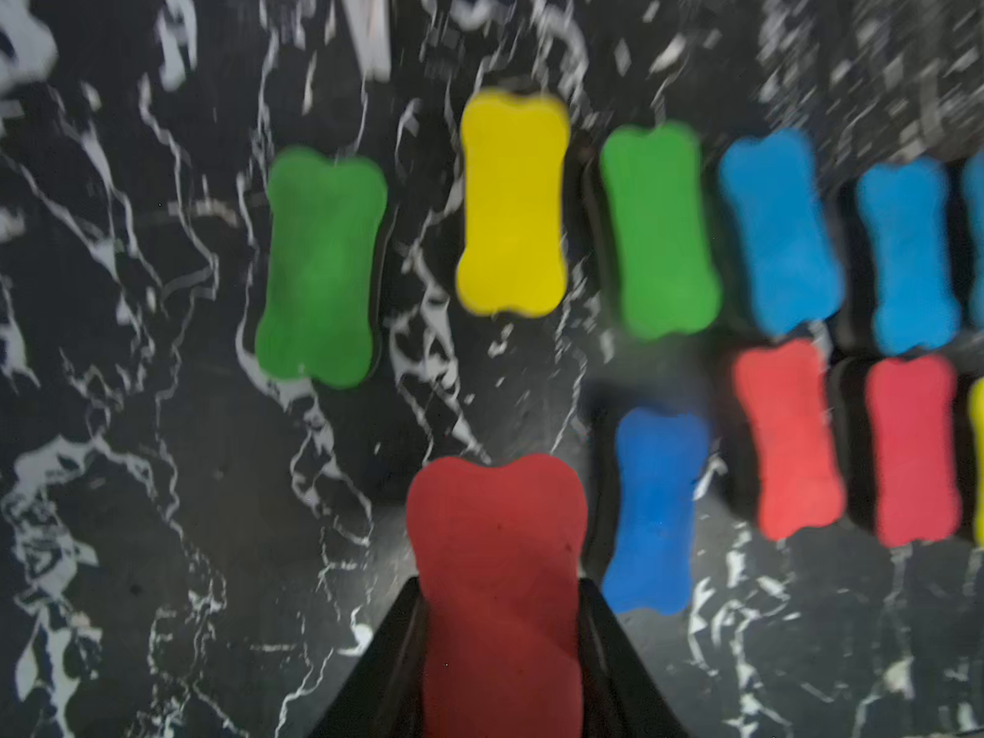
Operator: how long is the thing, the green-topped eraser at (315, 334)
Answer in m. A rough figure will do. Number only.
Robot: 0.07
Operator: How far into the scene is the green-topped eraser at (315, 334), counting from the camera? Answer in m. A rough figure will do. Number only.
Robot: 0.14
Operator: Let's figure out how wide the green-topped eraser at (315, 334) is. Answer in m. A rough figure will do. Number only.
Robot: 0.03
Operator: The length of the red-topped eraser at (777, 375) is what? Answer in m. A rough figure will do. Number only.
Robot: 0.07
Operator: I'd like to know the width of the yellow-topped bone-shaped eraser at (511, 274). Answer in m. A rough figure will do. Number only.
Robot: 0.03
